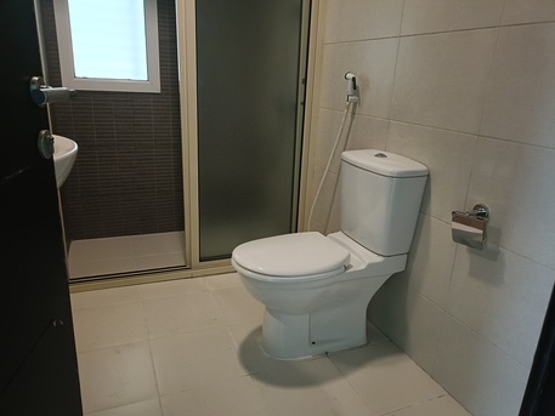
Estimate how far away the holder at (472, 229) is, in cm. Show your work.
Edges: (478, 203), (478, 249)
Real span: about 14.0 cm
Span in the image = 249 - 203 = 46 px
Focal length: about 400 px
Distance from the camera = focal length * real span / span in the image = 400 * 14.0 / 46 = 121.7 cm
